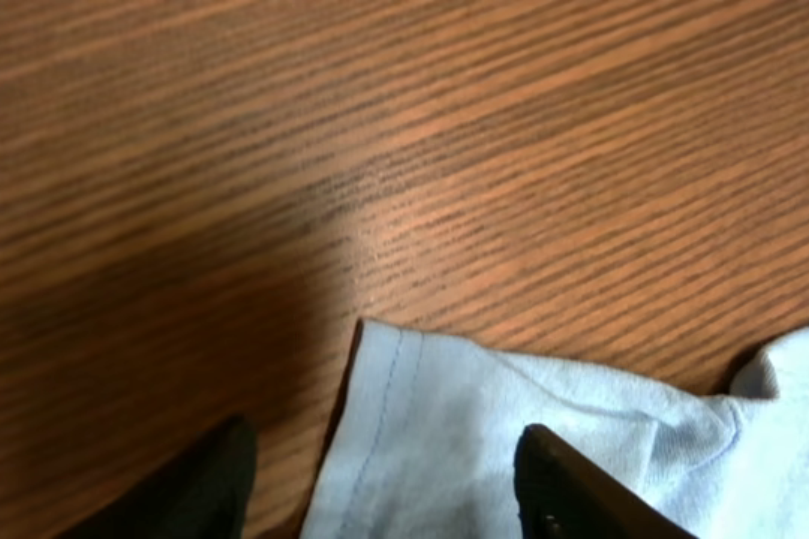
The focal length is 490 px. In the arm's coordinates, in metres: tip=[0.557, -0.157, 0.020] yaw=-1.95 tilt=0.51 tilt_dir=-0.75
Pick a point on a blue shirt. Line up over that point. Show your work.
Blue shirt: at (432, 419)
Spot straight below the gripper: (369, 412)
Error right in the image ≈ 0.016 m
Error up in the image ≈ -0.002 m
Image right, in the arm's axes = (cos(yaw), sin(yaw)) = (cos(-1.95), sin(-1.95)) = (-0.370, -0.929)
Image up, in the arm's axes = (-sin(yaw), cos(yaw)) = (0.929, -0.370)
Move = error right × image right + error up × image up = 0.016 × (-0.370, -0.929) + (-0.002) × (0.929, -0.370) = (-0.008, -0.014) m
New position = tip + move = (0.557, -0.157) + (-0.008, -0.014) = (0.549, -0.171) m
Distance to move = √((-0.008)² + (-0.014)²) = 0.016 m
Lined up to begin with (within 0.02 m)? 0.016 < 0.02, so yes
